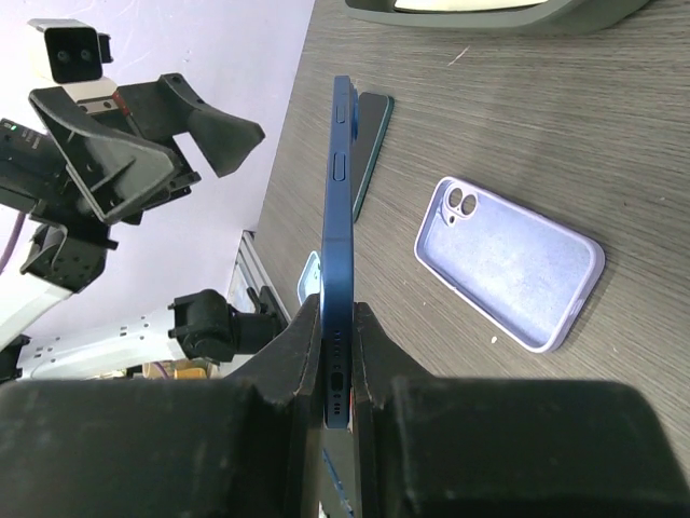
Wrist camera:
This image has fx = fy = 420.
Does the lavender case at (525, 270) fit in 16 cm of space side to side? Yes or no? Yes
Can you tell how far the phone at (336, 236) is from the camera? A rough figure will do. 11 cm
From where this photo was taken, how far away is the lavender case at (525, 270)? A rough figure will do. 28 cm
